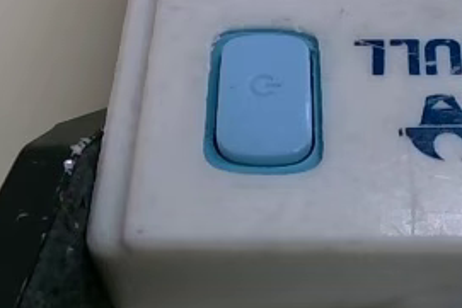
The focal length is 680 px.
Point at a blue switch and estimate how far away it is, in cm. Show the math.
Location: (263, 99)
Edges: (208, 101), (317, 101)
Span in the image = 317 − 208 = 109 px
True span ≈ 1.3 cm
Distance from the camera = focal length × true span ÷ span in the image = 680 × 1.3 ÷ 109 = 8.1 cm
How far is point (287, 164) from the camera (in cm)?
7.3
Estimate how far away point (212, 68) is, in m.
0.08
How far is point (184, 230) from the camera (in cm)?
6.8
